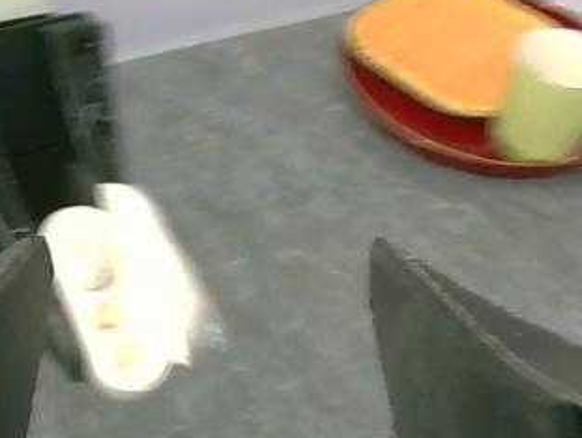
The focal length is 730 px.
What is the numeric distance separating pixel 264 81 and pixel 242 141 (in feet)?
0.31

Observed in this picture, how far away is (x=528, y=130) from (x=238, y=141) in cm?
26.0

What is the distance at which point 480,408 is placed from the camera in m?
0.09

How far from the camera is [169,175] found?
0.67 meters

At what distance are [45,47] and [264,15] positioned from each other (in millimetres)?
645

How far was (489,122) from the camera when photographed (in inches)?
28.39

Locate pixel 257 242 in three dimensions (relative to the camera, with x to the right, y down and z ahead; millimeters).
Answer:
(-29, 19, 621)

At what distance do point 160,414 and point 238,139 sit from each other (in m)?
0.29

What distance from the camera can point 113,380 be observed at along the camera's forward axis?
0.750 ft

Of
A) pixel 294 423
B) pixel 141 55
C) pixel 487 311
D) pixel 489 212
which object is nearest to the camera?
pixel 487 311

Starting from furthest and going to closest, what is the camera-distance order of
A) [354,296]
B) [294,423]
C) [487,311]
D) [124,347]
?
1. [354,296]
2. [294,423]
3. [124,347]
4. [487,311]

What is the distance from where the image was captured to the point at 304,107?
739 millimetres

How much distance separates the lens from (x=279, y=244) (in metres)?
0.62

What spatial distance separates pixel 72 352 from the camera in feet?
0.78

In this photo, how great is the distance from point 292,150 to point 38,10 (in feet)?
1.43

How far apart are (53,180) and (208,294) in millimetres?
306

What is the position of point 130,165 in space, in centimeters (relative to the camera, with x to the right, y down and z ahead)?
(-15.0, -5.0, 67.0)

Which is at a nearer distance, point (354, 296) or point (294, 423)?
point (294, 423)

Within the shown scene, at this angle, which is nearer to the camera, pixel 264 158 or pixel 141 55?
pixel 264 158

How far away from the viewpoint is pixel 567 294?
24.03 inches

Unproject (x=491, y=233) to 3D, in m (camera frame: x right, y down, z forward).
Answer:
(0.170, 0.011, 0.648)

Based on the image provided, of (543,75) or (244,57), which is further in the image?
(244,57)

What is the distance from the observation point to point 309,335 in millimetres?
566
